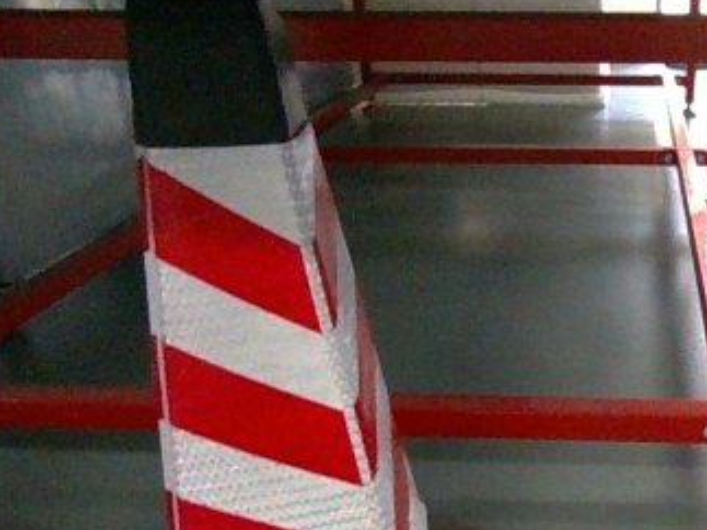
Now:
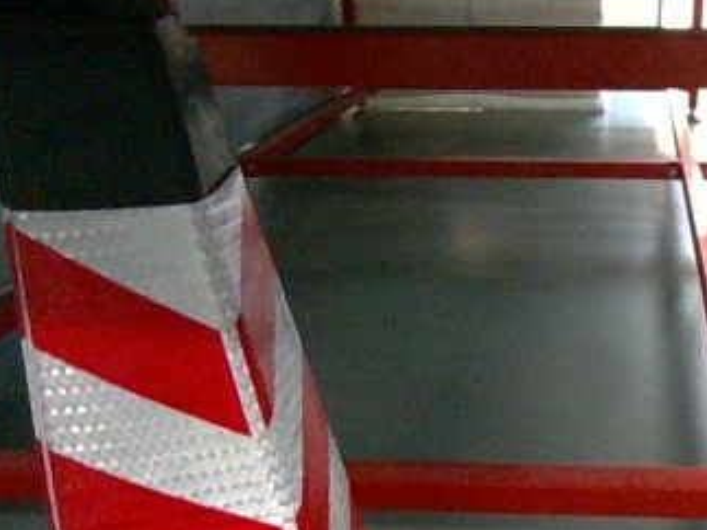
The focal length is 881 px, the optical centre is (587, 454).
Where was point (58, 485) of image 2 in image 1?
[168, 372]
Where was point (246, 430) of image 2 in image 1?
[318, 328]
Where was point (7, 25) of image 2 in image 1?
[151, 4]
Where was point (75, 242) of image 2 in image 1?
[193, 173]
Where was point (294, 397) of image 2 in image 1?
[351, 308]
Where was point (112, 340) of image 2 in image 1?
[217, 252]
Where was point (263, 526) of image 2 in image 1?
[329, 410]
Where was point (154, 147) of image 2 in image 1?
[255, 98]
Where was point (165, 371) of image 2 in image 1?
[257, 278]
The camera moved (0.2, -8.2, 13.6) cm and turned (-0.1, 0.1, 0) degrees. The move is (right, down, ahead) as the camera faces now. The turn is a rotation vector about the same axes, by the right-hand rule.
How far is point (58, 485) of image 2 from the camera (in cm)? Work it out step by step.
In image 1: (168, 372)
Lens distortion: small
Corrected for the turn = (168, 372) rotated by (0.1, -0.1, 0) degrees = (166, 370)
Shift in y = 370 - 485 = -115 px
Pixels from centre = 370 - 454 = -84 px
Depth = (focal length * move down - pixels from centre * move ahead) / shift = (881 * (-8.2) - (-84) * 13.6) / (-115) = (-7224.2 - (-1142.4)) / (-115) = -6081.8 / (-115) = 52.9 cm
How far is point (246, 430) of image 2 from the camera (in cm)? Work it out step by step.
In image 1: (318, 328)
Lens distortion: small
Corrected for the turn = (318, 328) rotated by (0.1, -0.1, 0) degrees = (316, 326)
Shift in y = 326 - 430 = -104 px
Pixels from centre = 326 - 454 = -128 px
Depth = (focal length * move down - pixels from centre * move ahead) / shift = (881 * (-8.2) - (-128) * 13.6) / (-104) = (-7224.2 - (-1740.8)) / (-104) = -5483.4 / (-104) = 52.7 cm
